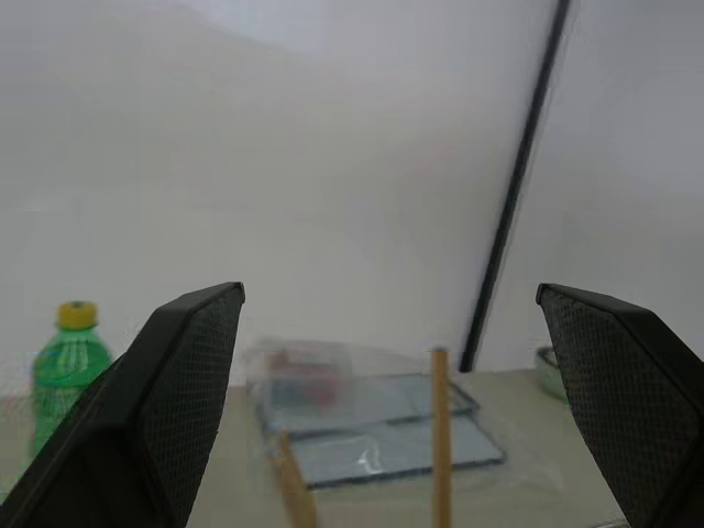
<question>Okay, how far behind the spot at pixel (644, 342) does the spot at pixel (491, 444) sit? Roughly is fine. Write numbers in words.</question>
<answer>four hundred eighty-nine millimetres</answer>
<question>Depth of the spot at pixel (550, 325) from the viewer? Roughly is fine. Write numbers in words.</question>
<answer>ninety-nine millimetres</answer>
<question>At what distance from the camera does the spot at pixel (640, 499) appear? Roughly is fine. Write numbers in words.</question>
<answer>sixty-eight millimetres</answer>
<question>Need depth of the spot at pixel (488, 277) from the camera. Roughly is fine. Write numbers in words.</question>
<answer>nine hundred forty-seven millimetres</answer>
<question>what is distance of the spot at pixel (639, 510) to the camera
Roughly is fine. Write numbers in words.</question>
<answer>sixty-eight millimetres</answer>
